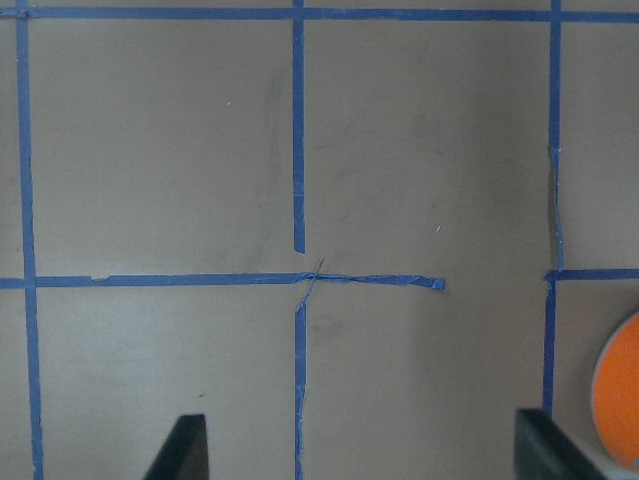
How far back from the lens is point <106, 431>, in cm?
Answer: The depth is 47.5 cm.
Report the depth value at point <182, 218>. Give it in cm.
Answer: Estimated at 46.2 cm.
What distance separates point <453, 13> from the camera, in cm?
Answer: 45.5 cm or so.
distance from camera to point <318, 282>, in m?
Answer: Around 0.471 m.
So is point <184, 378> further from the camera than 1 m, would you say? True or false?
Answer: false
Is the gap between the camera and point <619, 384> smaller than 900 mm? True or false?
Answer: true
